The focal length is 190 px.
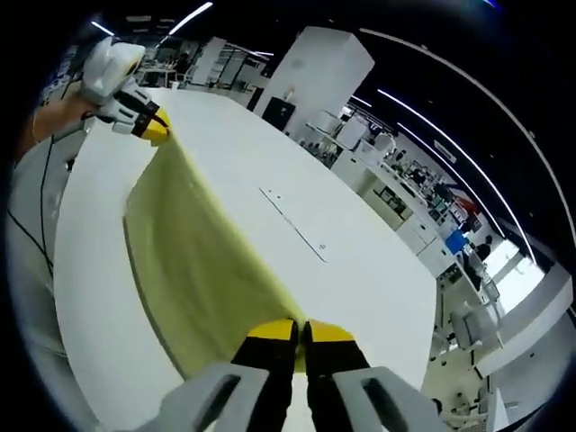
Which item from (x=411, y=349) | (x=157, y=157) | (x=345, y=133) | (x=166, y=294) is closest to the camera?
(x=166, y=294)

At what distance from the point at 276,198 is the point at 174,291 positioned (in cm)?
42.1

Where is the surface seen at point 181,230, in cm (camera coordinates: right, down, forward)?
(-11.3, 0.0, 16.0)

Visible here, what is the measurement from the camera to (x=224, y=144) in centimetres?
64.8

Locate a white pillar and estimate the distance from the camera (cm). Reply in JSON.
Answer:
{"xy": [310, 76], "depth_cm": 218.2}

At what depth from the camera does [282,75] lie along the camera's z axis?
90.51 inches

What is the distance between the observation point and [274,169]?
2.256ft

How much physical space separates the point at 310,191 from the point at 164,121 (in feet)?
1.851

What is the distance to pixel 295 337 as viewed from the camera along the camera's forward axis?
0.310 feet

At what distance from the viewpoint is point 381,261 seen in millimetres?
610

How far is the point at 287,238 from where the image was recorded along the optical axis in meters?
0.453

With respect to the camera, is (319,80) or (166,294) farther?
(319,80)

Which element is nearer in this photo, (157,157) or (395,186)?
(157,157)

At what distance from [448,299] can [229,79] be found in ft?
24.656

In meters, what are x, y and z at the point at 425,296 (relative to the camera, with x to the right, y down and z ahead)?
(0.514, 0.264, 0.609)

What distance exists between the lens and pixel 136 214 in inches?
7.38

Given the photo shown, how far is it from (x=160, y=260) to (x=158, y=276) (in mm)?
21

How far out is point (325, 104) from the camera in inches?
101.63
